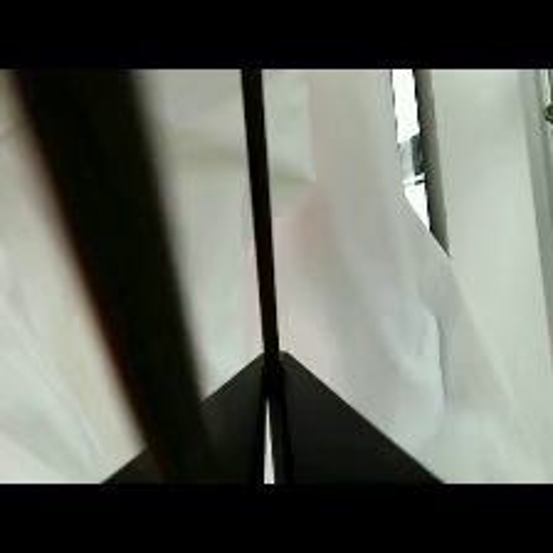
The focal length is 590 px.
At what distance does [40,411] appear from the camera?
26.4cm

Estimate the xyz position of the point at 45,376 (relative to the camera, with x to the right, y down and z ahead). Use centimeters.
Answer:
(-9.5, 4.0, 26.5)

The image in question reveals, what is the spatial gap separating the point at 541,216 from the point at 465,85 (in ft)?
0.295

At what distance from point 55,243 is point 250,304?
0.096m

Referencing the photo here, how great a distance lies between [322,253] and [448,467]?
0.450ft

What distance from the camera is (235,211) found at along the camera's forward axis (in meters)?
0.295

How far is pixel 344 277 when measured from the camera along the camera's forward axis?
0.313 metres

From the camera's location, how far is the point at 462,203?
0.338m

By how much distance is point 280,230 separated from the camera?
0.303m

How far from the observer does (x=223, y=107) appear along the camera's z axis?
29.5cm

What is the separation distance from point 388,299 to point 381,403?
0.055 m

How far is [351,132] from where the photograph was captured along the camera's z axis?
0.318 meters

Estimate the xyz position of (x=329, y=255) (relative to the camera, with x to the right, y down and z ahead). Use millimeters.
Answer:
(38, -16, 311)

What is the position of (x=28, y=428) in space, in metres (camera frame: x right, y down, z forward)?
(-0.102, 0.063, 0.262)

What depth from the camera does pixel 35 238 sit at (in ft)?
0.877

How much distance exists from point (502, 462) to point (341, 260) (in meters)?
0.149

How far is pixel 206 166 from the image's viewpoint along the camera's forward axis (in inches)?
11.49

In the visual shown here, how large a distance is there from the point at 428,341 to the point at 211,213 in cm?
13.8
